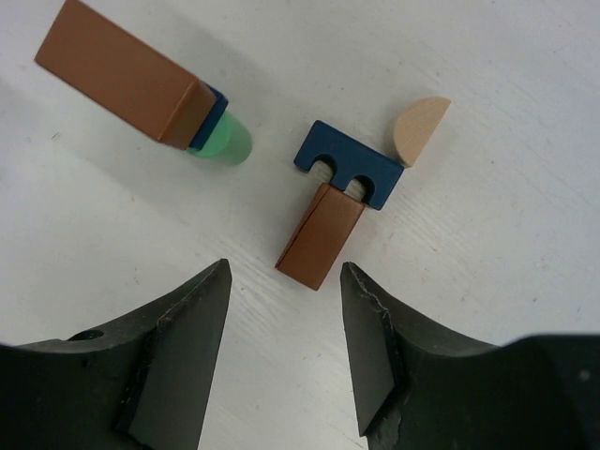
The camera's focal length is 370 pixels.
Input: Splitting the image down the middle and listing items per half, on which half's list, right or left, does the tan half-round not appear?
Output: Left.
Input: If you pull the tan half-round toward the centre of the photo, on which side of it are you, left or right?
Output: Left.
